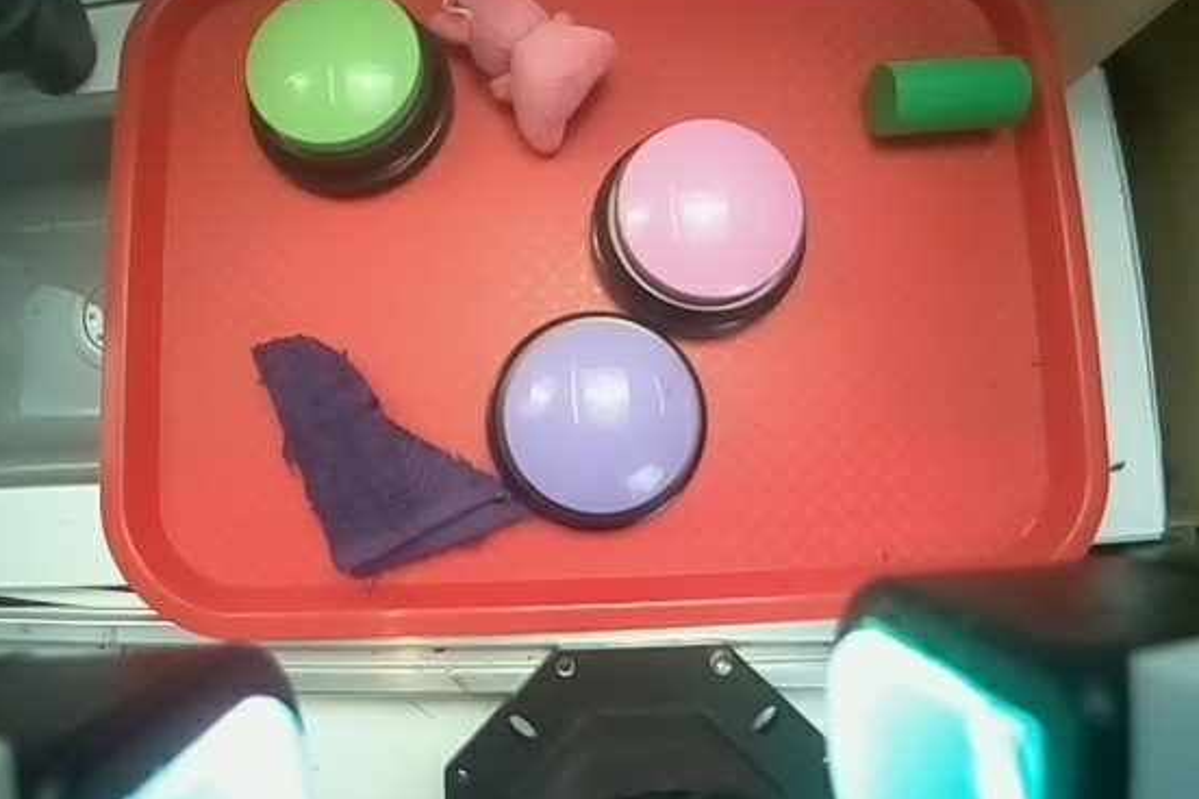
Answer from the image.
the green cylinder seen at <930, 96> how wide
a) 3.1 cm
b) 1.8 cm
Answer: a
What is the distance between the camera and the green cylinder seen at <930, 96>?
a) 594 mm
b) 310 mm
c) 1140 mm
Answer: b
